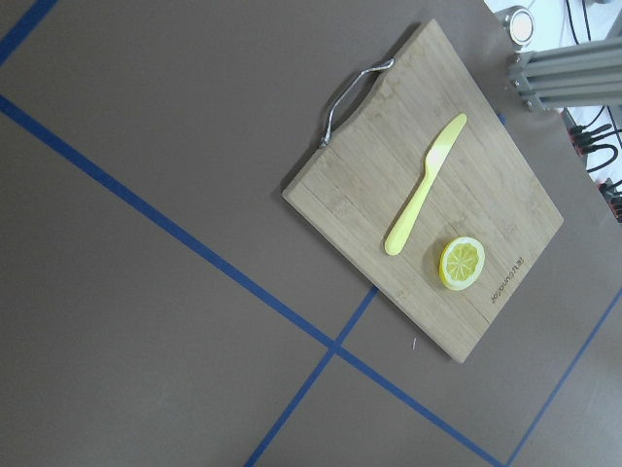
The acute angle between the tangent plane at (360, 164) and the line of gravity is 90°.
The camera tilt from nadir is 27°.
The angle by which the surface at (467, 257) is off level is 1°.
